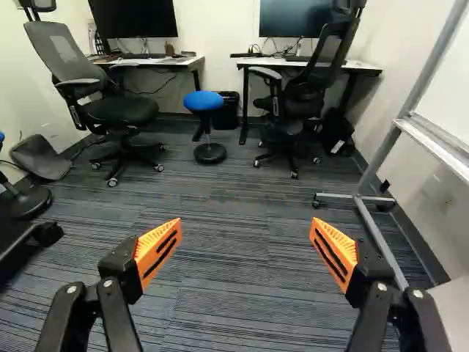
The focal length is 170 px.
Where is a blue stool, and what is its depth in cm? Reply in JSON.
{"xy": [202, 103], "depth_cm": 133.7}
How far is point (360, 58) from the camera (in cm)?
177.0
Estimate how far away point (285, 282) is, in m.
0.92
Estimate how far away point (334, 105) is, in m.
2.07
